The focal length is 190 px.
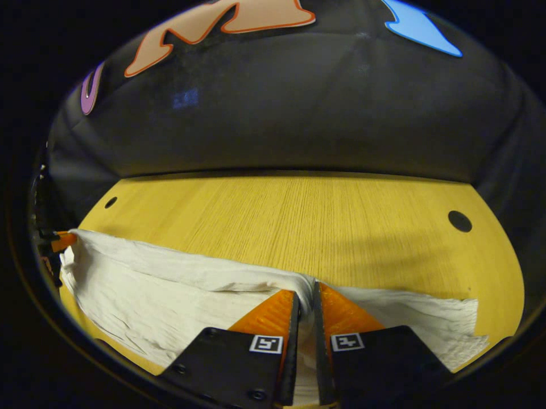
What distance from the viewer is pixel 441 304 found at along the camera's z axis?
0.099m

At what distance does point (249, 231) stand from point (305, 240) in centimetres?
8.0

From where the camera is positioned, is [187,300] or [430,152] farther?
[430,152]

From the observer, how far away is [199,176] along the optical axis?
1.349ft

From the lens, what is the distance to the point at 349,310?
3.59 inches

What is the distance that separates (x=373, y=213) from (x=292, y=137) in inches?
7.59

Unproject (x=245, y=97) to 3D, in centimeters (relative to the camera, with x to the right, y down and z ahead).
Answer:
(-5.3, -19.5, 24.7)

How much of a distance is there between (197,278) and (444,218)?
1.229 feet

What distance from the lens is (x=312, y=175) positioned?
1.155ft

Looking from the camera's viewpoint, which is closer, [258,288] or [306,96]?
[258,288]

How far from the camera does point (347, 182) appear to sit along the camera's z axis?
318mm

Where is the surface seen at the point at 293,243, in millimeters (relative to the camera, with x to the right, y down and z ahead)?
(26, 58, 227)

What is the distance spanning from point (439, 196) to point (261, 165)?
0.363 meters

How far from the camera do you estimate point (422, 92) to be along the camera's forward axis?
15.5cm

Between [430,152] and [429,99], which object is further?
[430,152]

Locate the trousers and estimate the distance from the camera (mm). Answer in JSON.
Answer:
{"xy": [168, 289], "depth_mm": 170}

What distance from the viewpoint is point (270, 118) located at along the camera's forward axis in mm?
265

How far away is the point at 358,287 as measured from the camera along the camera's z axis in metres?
0.160

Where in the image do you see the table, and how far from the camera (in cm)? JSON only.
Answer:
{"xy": [292, 227], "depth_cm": 25.0}
